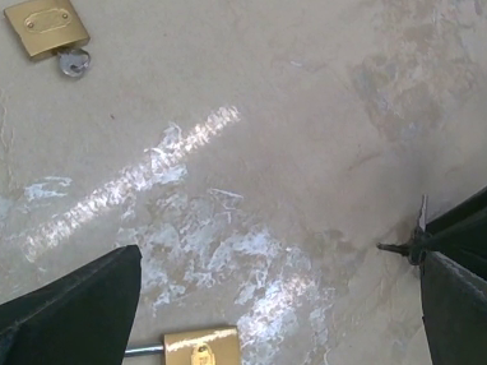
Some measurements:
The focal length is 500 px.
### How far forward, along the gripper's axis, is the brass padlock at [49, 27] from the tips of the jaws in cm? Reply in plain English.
About 18.0 centimeters, forward only.

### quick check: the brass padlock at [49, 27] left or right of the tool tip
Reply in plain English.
left

